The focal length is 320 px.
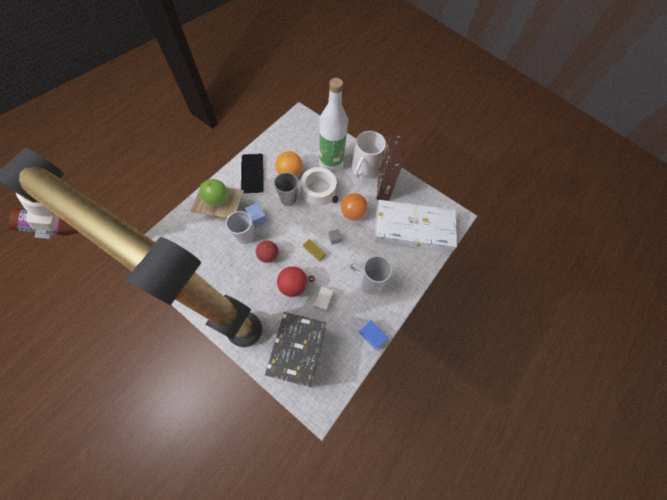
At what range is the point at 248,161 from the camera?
1.006 m

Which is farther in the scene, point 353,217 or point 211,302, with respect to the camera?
point 353,217

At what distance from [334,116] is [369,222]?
0.310 m

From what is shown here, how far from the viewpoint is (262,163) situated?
100.5 centimetres

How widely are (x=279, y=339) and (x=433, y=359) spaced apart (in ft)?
3.688

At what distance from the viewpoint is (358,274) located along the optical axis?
2.813 feet

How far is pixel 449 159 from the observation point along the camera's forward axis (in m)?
2.083

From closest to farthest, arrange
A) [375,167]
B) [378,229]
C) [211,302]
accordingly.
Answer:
1. [211,302]
2. [378,229]
3. [375,167]

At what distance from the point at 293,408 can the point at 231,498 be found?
0.947 meters

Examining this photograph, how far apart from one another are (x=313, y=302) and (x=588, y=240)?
1883mm

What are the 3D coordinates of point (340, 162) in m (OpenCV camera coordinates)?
(0.021, -0.264, 0.976)

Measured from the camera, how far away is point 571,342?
5.441ft

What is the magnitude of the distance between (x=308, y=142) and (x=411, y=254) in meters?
0.496

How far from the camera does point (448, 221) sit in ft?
2.994

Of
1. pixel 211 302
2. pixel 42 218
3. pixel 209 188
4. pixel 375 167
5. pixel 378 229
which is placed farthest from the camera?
pixel 375 167

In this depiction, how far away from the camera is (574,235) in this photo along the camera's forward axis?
1906 millimetres

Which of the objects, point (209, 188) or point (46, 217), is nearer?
point (46, 217)

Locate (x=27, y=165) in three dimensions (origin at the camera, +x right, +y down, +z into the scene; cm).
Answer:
(-51.0, -14.1, 53.7)

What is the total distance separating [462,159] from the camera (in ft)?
6.851

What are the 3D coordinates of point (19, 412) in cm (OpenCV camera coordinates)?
(-138.8, 71.7, 142.5)

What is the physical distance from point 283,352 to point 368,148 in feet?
2.149

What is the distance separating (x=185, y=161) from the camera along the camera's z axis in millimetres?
1984
